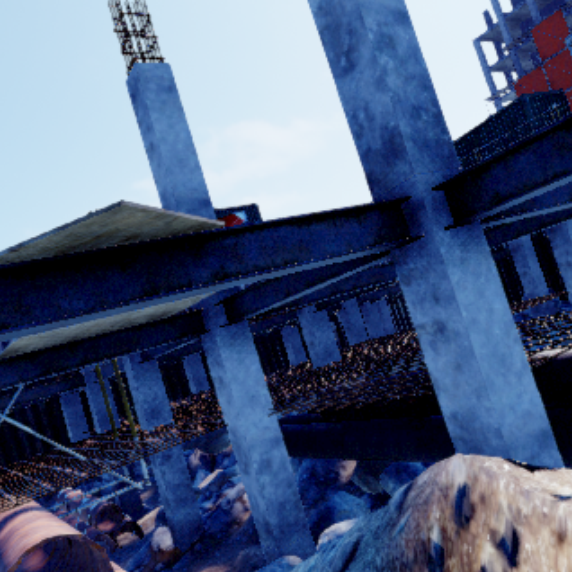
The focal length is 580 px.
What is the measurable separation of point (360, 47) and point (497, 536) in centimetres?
483

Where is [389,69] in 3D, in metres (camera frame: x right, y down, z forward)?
(0.92, -1.91, 5.00)

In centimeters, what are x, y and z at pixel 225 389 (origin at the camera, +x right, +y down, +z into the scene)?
(-92, 162, 915)

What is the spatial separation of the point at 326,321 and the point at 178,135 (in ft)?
26.2

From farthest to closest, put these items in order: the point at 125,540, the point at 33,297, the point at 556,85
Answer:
the point at 556,85 → the point at 125,540 → the point at 33,297

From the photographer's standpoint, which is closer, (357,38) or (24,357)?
(357,38)

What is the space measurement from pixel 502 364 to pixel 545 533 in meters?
4.15

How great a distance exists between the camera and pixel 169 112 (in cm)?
957

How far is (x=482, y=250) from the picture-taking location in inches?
199

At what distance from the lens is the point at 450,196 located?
16.2ft

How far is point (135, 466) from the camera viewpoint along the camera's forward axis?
24.4 m

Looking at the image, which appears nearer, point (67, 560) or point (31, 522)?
point (31, 522)

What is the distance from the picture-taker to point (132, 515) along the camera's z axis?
682 inches

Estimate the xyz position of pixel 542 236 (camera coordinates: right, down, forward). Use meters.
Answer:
(10.62, -2.06, 23.15)

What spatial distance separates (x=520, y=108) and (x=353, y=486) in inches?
732

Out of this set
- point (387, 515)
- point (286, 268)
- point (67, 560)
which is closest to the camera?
point (387, 515)

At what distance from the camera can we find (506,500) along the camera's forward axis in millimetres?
1027

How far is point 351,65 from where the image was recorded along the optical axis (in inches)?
206

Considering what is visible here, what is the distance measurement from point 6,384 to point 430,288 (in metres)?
5.83

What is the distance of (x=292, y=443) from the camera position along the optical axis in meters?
12.0

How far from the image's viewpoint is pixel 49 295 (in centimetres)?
352

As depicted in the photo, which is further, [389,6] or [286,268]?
[389,6]

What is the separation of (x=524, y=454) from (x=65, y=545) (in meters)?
8.52
